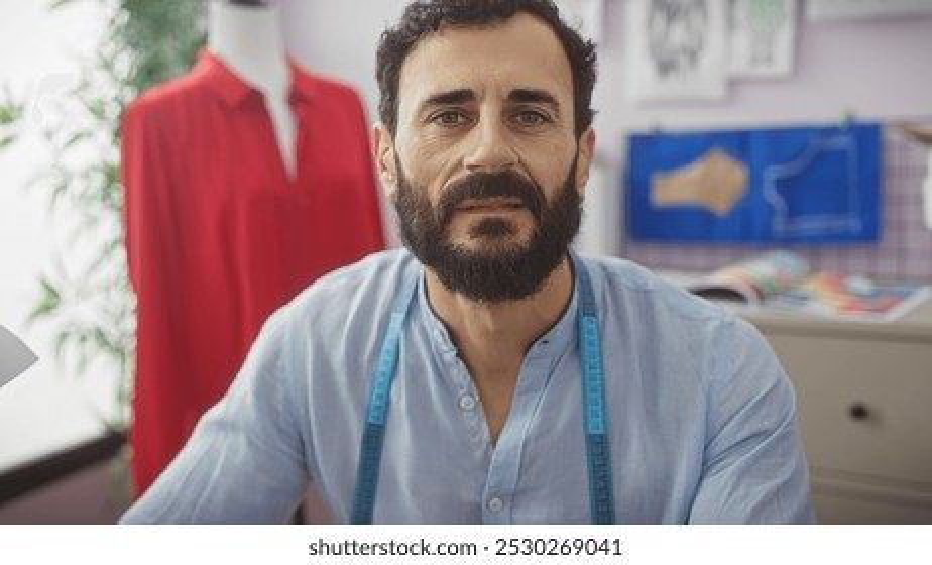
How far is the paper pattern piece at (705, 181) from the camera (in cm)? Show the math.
Opposite edges: (649, 181), (748, 181)
True size ≈ 16.8 cm
Size in the image = 748 - 649 = 99 px
Focal length ≈ 770 px
Depth = focal length · true size / size in the image = 770 · 16.8 / 99 = 130.7 cm
